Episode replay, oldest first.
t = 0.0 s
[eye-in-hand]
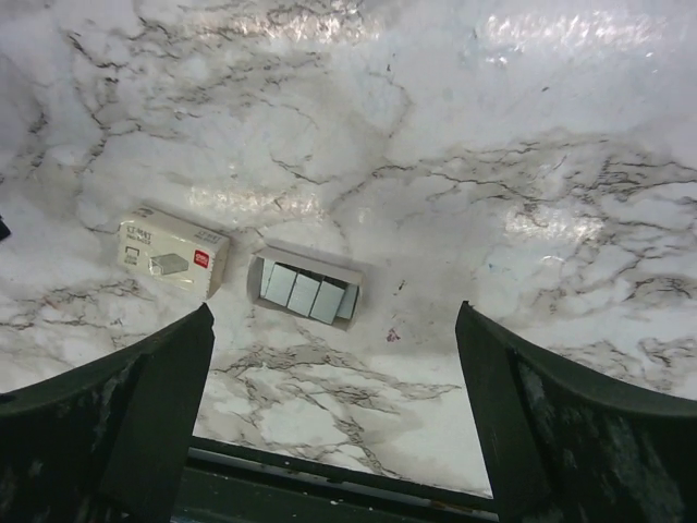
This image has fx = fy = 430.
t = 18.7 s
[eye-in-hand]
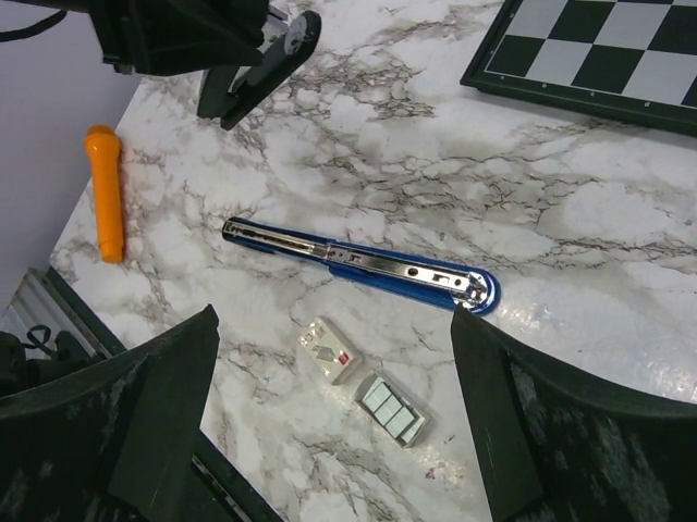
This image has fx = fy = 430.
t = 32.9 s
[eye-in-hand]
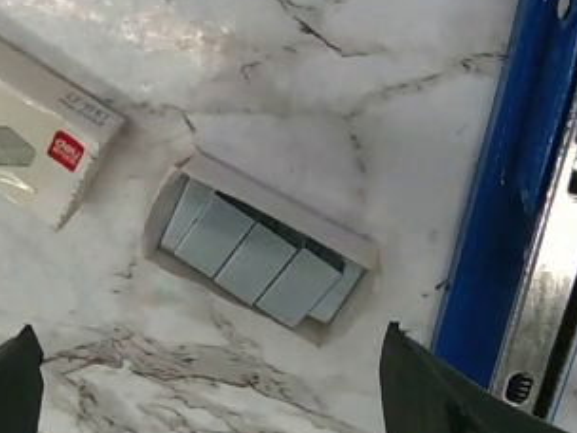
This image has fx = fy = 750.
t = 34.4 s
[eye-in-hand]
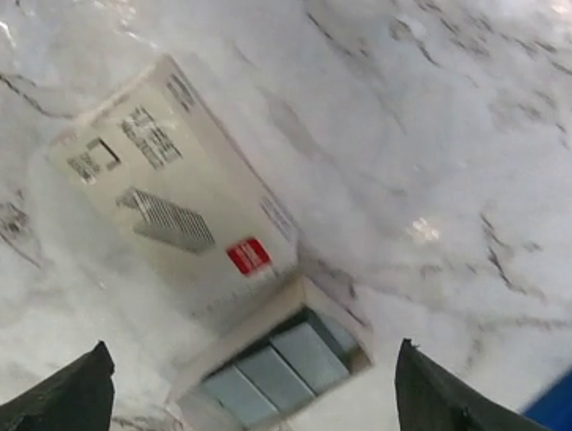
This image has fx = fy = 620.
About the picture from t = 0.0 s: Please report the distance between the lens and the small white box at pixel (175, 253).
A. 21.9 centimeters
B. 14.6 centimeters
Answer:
A.
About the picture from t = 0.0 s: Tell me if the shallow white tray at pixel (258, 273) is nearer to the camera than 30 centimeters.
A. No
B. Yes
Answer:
B.
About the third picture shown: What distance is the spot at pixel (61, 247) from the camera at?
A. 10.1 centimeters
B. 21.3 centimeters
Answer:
B.
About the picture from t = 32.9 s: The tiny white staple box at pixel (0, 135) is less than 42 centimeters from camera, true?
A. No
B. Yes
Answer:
B.
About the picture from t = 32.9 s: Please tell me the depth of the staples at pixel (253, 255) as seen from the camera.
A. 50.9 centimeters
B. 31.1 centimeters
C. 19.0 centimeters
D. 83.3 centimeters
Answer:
C.
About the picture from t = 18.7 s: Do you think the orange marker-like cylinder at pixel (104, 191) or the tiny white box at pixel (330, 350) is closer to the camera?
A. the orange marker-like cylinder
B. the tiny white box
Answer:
B.
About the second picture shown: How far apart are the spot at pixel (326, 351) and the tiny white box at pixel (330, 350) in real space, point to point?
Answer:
0.3 centimeters
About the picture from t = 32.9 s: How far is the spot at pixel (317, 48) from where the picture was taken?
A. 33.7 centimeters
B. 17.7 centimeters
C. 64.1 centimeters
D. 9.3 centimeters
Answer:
B.
